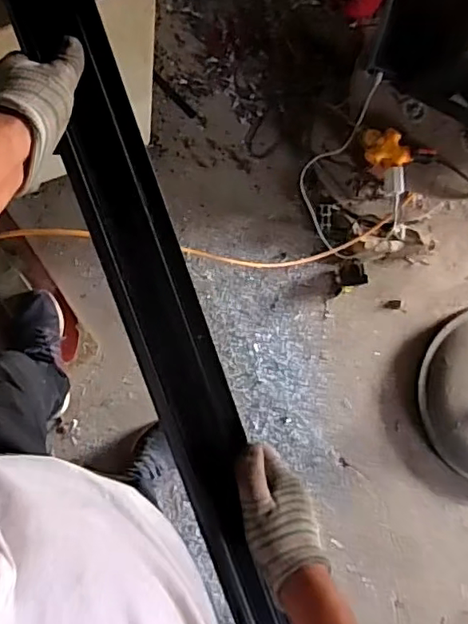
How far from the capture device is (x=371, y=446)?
4.875 feet

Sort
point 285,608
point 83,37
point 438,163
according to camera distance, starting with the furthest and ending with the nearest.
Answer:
point 438,163 → point 285,608 → point 83,37

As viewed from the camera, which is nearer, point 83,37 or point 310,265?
point 83,37

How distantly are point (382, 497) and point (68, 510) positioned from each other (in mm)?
1241

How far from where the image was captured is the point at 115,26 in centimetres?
71.1

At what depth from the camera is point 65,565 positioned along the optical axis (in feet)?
1.096

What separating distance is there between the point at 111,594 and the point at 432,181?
3.222 feet

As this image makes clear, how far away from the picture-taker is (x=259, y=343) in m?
1.434

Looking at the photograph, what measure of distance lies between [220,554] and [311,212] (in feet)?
3.071

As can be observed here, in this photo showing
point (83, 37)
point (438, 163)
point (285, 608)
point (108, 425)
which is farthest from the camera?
point (108, 425)

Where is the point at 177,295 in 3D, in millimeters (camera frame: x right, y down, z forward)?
(-53, -17, 542)

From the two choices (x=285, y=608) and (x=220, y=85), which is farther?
(x=220, y=85)

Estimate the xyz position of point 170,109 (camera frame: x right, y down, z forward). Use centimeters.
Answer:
(-15.6, -50.3, 138.3)

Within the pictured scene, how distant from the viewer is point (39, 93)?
15.58 inches

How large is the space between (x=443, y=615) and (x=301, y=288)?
819 millimetres

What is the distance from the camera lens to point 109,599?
328mm

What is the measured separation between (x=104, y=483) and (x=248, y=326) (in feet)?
3.055

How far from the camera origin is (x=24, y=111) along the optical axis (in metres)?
0.381

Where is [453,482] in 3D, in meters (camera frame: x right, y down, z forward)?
(0.509, 0.388, 1.522)

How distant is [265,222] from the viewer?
1.435 meters

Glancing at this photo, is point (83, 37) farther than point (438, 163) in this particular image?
No

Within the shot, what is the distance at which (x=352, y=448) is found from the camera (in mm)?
1479

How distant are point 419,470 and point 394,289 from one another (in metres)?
0.430
